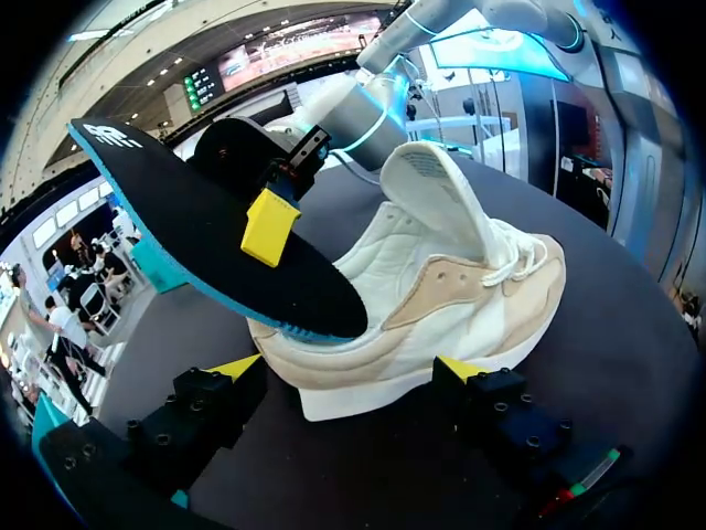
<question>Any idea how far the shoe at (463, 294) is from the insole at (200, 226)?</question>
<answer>roughly 13.5 centimetres</answer>
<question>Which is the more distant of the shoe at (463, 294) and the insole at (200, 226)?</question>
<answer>the shoe</answer>
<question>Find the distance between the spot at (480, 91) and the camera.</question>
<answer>roughly 231.4 centimetres</answer>
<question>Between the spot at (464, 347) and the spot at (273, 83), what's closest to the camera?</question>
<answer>the spot at (464, 347)</answer>
